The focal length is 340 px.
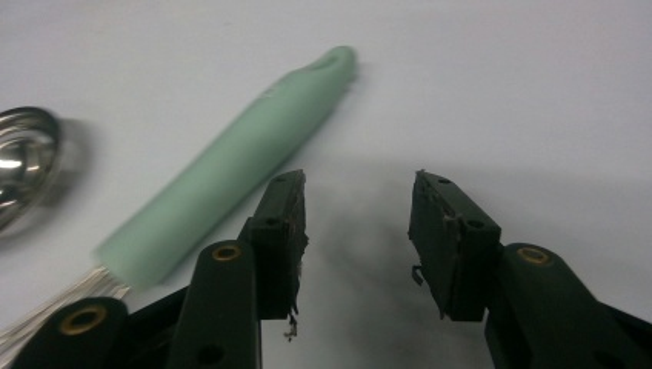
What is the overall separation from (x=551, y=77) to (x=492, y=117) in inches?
1.31

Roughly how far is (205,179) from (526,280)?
10.9cm

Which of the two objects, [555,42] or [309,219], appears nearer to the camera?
[309,219]

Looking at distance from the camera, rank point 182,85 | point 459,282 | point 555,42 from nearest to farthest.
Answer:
point 459,282, point 555,42, point 182,85

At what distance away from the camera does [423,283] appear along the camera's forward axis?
10.9cm

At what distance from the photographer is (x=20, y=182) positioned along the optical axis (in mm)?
145

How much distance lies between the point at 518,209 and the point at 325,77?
92 mm

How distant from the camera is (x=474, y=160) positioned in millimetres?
128

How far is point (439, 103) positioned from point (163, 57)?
15.3cm

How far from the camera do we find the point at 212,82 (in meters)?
0.173

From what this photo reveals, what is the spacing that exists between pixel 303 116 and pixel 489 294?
0.314ft

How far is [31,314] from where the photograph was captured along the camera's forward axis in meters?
0.124

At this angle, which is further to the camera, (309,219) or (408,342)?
(309,219)

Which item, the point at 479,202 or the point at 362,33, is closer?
the point at 479,202

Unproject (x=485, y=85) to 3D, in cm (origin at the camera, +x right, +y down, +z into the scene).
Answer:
(6.9, -4.3, 14.4)

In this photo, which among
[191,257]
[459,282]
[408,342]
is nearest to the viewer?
[459,282]

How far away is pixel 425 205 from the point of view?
0.088m

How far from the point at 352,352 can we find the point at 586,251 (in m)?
0.081

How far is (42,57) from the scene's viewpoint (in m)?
0.210

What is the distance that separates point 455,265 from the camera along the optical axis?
0.071 meters

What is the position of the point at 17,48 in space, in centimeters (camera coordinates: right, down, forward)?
(-20.4, -9.0, 22.1)

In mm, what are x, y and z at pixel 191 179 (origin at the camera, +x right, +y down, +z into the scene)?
(-52, -2, 130)

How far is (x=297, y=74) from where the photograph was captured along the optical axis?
0.478 ft
